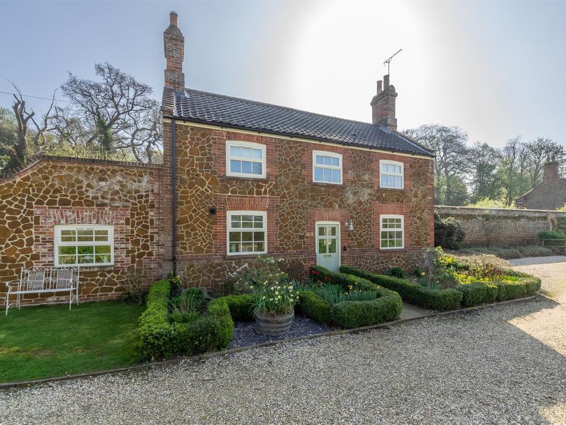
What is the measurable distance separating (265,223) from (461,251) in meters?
13.9

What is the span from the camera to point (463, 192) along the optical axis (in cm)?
3225

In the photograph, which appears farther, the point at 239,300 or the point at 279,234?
the point at 279,234

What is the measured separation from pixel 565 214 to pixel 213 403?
3268cm

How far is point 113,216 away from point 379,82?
612 inches

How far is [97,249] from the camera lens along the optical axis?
796 centimetres

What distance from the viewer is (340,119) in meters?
14.4

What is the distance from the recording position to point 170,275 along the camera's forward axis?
27.3 feet

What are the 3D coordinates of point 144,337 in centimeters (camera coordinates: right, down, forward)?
(-248, 222, 448)

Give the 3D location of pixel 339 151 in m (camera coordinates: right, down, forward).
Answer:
(2.45, -2.65, 10.95)

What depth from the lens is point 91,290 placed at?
310 inches

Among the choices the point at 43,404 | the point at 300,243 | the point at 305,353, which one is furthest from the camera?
the point at 300,243

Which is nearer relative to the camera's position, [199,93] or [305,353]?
[305,353]

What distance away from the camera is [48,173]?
24.7ft

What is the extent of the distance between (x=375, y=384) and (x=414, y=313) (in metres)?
4.02

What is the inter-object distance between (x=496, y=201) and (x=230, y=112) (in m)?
33.4

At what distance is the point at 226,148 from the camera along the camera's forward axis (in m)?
9.02

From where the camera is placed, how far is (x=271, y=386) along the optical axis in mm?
3941

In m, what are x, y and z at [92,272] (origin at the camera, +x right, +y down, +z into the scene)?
(-5.97, 1.88, 7.86)

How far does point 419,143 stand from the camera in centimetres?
1349

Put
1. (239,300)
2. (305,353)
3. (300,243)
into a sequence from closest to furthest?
(305,353)
(239,300)
(300,243)

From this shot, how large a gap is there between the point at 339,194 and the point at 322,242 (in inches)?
86.4
